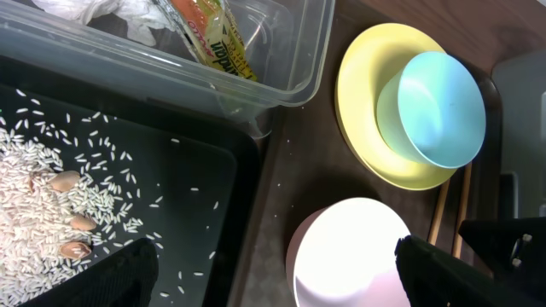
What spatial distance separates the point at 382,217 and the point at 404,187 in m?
0.062

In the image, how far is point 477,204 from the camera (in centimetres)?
33.8

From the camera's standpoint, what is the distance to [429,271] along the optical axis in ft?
0.252

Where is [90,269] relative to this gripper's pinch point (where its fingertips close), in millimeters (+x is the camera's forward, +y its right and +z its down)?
(-27, -45, -5)

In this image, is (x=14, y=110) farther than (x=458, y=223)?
No

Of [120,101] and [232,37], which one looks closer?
[120,101]

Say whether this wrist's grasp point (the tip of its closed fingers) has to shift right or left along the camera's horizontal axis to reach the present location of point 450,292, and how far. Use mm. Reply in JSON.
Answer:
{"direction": "right", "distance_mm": 45}

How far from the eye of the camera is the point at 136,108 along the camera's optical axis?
0.700 feet

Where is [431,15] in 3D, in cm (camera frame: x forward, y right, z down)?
(36.0, 20.5, -18.2)

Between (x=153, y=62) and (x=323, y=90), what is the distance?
0.607 feet

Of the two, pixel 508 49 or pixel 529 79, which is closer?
pixel 529 79

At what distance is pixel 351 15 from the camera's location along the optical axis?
312mm

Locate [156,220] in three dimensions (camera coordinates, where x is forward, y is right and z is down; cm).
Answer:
(21.6, -9.3, 5.2)

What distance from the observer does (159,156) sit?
0.731ft

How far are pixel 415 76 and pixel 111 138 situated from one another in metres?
0.308

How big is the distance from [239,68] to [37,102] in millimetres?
151

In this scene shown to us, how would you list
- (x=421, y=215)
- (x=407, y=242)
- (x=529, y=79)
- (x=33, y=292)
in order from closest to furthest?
(x=407, y=242)
(x=33, y=292)
(x=421, y=215)
(x=529, y=79)

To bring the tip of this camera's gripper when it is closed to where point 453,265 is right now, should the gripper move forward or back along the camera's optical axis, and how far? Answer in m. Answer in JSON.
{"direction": "back", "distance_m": 0.026}

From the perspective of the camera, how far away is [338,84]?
0.918ft

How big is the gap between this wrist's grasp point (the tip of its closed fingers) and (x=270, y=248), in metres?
0.158

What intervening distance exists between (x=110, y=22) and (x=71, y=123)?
8.2cm

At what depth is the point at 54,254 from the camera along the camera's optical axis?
0.189m

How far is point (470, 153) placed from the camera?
0.278m

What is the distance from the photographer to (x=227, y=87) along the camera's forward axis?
154mm

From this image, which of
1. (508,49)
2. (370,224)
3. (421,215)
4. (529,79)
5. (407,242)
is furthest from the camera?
(508,49)

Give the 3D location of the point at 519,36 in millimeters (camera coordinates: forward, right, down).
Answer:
(426, 378, -183)

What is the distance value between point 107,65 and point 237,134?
0.340 ft
